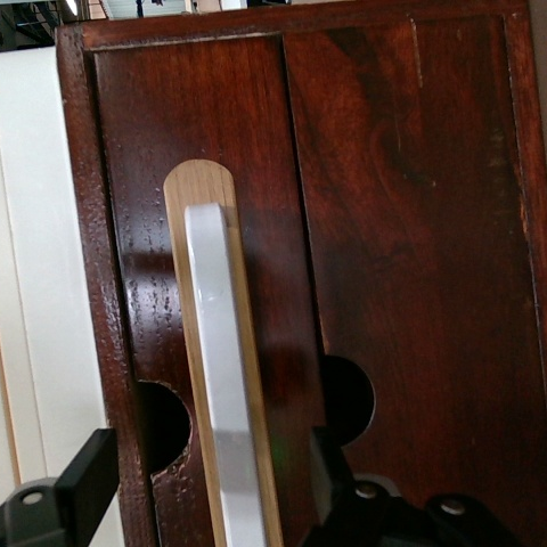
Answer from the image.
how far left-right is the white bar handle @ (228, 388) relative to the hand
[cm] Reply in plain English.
Lining my fingers up with the white bar handle @ (228, 388) takes a sideways move of 0.7cm right.
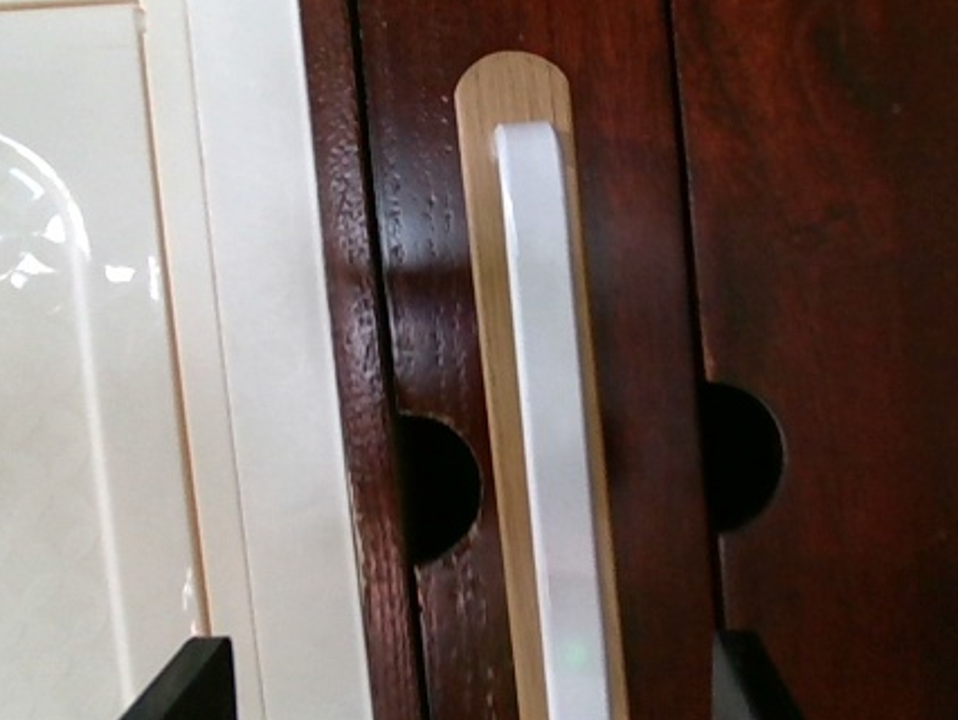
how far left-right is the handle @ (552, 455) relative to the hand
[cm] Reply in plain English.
Lining my fingers up with the handle @ (552, 455) takes a sideways move of 1.7cm right.
